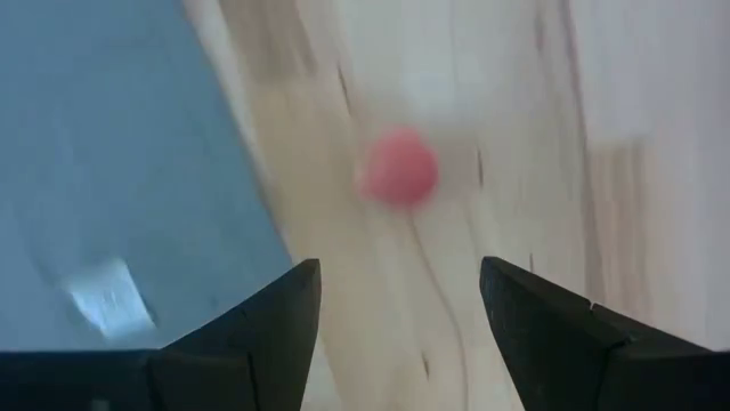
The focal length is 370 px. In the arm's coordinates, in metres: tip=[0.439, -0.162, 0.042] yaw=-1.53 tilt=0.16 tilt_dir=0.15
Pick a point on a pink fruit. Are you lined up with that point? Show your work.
Pink fruit: pixel (400, 168)
Going straight down, the gripper lands at: (392, 226)
Gap right in the picture ≈ 0.003 m
Gap up in the picture ≈ 0.026 m
Picture right, in the arm's axes = (cos(yaw), sin(yaw)) = (cos(-1.53), sin(-1.53)) = (0.041, -0.999)
Picture up, in the arm's axes = (-sin(yaw), cos(yaw)) = (0.999, 0.041)
Move = gap right · picture right + gap up · picture up = 0.003 · (0.041, -0.999) + 0.026 · (0.999, 0.041) = (0.026, -0.002) m
Goal = tip + move = (0.439, -0.162) + (0.026, -0.002) = (0.465, -0.164) m
Length of the move = √(0.026² + (-0.002)²) = 0.026 m
Lined up (within 0.02 m)? 0.026 ≥ 0.02, so no
